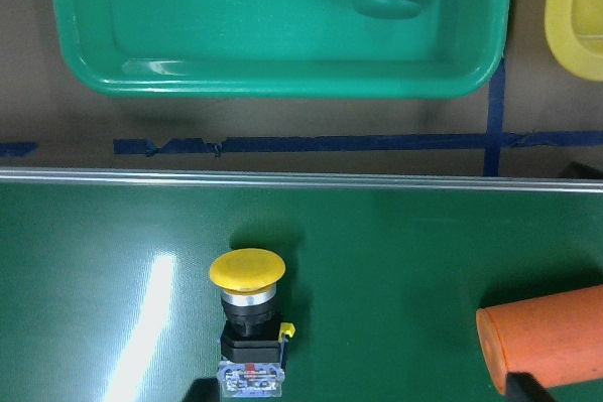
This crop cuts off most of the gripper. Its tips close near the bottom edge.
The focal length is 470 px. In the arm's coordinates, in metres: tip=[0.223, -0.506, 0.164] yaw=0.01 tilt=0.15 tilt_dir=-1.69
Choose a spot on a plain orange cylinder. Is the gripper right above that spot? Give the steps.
Plain orange cylinder: at (583, 335)
Where the gripper would land: (349, 271)
Gap right in the image ≈ 0.115 m
Gap up in the image ≈ -0.023 m
Image right, in the arm's axes = (cos(yaw), sin(yaw)) = (cos(0.01), sin(0.01)) = (1.000, 0.010)
Image up, in the arm's axes = (-sin(yaw), cos(yaw)) = (-0.010, 1.000)
Move = gap right * image right + gap up * image up = 0.115 * (1.000, 0.010) + (-0.023) * (-0.010, 1.000) = (0.115, -0.022) m
New position = tip + move = (0.223, -0.506) + (0.115, -0.022) = (0.338, -0.528) m
Length of the move = sqrt(0.115^2 + (-0.022)^2) = 0.117 m
Lined up (within 0.02 m)? 0.117 >= 0.02, so no
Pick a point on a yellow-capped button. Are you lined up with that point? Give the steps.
Yellow-capped button: at (245, 269)
Where the gripper would land: (349, 271)
Gap right in the image ≈ -0.053 m
Gap up in the image ≈ 0.012 m
Image right, in the arm's axes = (cos(yaw), sin(yaw)) = (cos(0.01), sin(0.01)) = (1.000, 0.010)
Image up, in the arm's axes = (-sin(yaw), cos(yaw)) = (-0.010, 1.000)
Move = gap right * image right + gap up * image up = -0.053 * (1.000, 0.010) + 0.012 * (-0.010, 1.000) = (-0.053, 0.011) m
New position = tip + move = (0.223, -0.506) + (-0.053, 0.011) = (0.170, -0.495) m
Length of the move = sqrt((-0.053)^2 + 0.011^2) = 0.054 m
Lined up (within 0.02 m)? 0.054 >= 0.02, so no
